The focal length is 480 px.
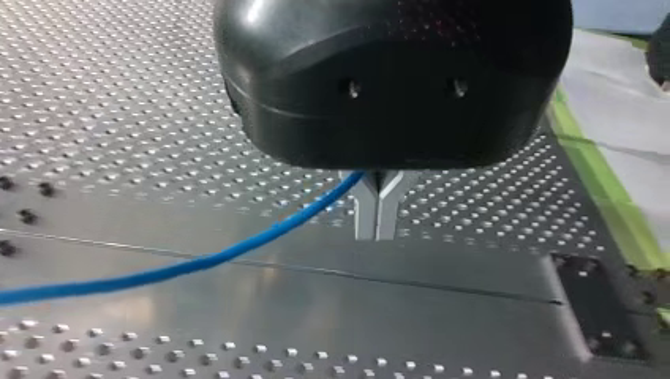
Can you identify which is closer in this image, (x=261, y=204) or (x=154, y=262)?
(x=154, y=262)

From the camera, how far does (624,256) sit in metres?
0.449

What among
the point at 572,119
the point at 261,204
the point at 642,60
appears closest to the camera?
the point at 261,204

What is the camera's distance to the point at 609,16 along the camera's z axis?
38.84 inches

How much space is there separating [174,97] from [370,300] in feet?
0.981

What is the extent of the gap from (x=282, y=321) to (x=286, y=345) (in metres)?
0.018

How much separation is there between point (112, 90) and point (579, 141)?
53.4cm

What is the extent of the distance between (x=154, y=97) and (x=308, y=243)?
239mm

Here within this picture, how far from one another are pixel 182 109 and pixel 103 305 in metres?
0.236

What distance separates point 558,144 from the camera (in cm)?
57.9

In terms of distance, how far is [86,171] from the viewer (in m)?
0.392

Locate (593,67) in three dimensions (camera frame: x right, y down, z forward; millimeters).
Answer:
(421, -229, 802)

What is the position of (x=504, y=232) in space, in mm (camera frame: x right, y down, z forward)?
(150, 26, 439)

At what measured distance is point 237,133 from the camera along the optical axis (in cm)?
46.9

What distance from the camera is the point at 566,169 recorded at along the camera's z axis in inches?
21.26

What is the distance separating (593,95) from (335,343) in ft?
1.981

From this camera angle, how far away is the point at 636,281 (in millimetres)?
426

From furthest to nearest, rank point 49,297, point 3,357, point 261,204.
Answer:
point 261,204, point 49,297, point 3,357

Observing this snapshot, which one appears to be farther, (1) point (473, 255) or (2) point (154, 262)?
(1) point (473, 255)

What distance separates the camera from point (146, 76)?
0.511 meters

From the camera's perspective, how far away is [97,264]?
32.9 centimetres

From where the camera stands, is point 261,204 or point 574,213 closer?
point 261,204

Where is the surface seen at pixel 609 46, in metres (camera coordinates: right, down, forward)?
(0.502, -0.295, 0.900)
